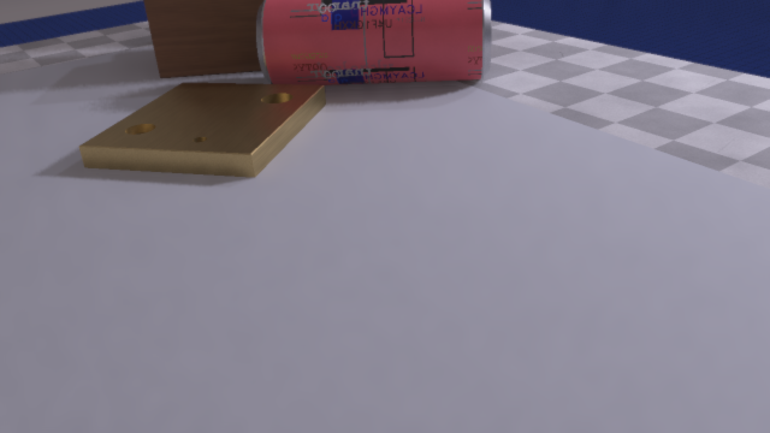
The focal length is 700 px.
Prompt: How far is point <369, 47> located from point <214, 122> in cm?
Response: 10.2

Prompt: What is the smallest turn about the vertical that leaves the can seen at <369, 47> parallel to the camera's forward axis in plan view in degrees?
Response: 85

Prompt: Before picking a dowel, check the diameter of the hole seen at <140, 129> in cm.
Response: 1.5

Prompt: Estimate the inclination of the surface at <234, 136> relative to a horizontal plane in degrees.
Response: 0

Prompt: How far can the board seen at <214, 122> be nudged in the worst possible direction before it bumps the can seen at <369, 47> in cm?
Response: 1.0

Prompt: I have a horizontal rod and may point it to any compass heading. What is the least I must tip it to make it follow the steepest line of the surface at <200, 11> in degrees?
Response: 90

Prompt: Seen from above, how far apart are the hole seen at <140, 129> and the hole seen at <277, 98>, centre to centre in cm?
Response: 7.3

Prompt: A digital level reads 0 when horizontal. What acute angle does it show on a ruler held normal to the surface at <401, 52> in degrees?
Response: 5

